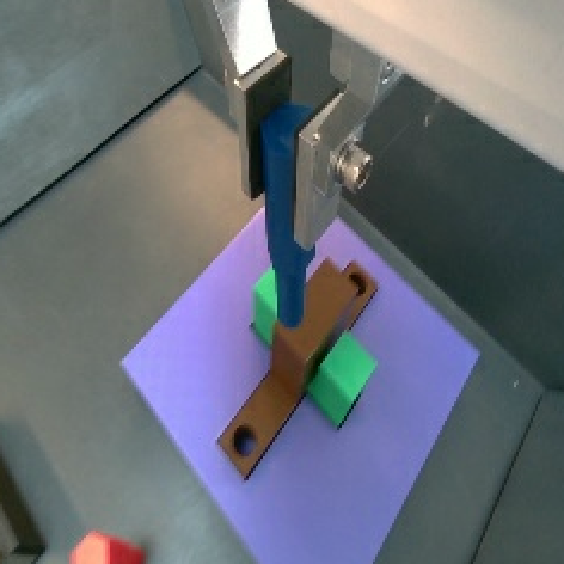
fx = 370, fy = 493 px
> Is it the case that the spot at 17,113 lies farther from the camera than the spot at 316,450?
yes
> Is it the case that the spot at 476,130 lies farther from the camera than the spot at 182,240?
no
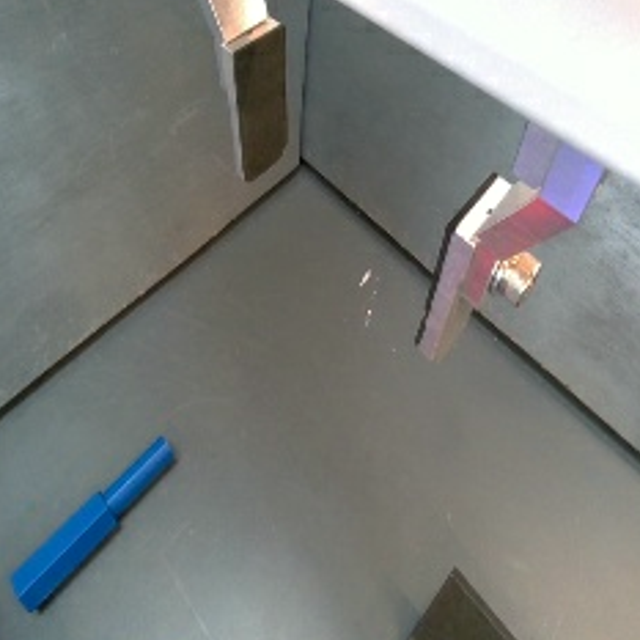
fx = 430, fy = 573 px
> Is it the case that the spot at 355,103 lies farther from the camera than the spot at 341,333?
yes
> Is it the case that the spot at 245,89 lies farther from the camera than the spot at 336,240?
no
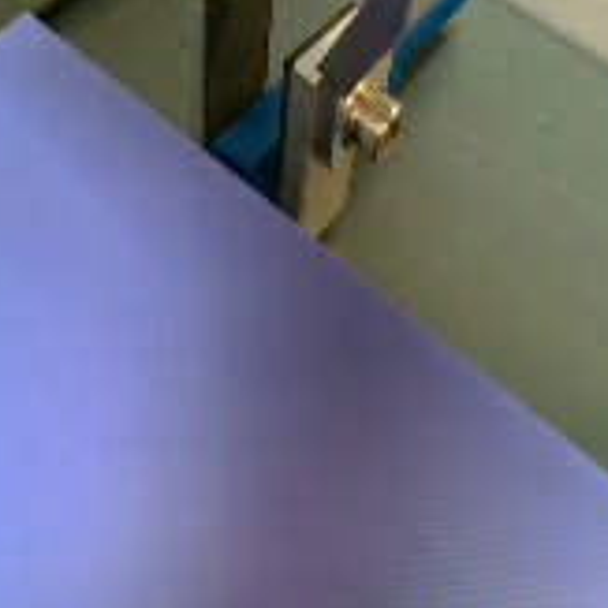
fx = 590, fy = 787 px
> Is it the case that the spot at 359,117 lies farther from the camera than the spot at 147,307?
yes
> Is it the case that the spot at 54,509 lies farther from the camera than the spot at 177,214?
no
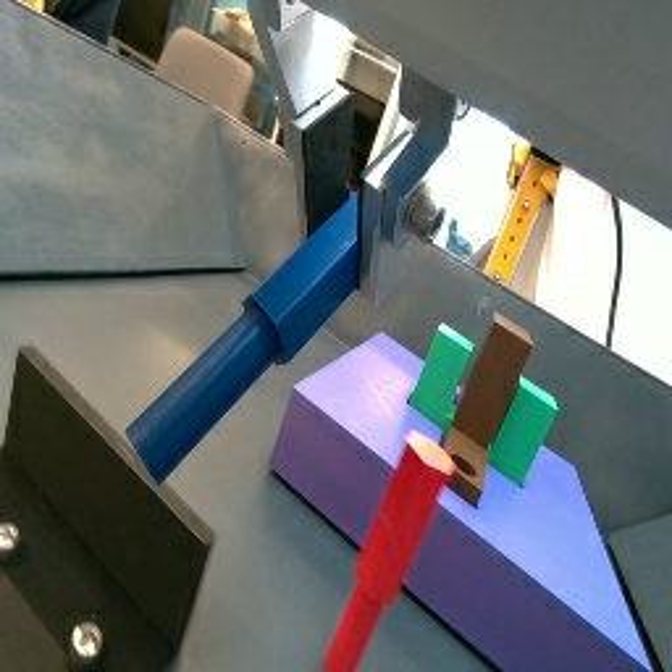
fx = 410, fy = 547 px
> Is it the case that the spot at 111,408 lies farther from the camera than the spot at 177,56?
no
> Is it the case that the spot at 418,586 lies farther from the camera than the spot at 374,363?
no
